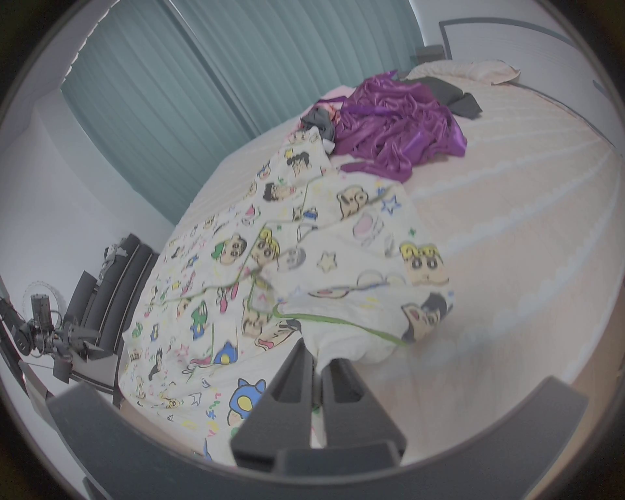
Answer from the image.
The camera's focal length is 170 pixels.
Looking through the camera, the spot at (275,260) is about 7.6 inches away.
The distance between the lens and the spot at (201,323) is 7.2 inches.
Of the spot at (411,356) and the spot at (431,237), the one sitting further away is the spot at (431,237).
The spot at (327,226) and the spot at (275,260) sit about 2.9 inches from each other.
The distance from the camera to the spot at (268,245) comes out to 8.1 inches.
Taking depth into account, the spot at (203,251) and the spot at (431,237) are 15.0 inches apart.
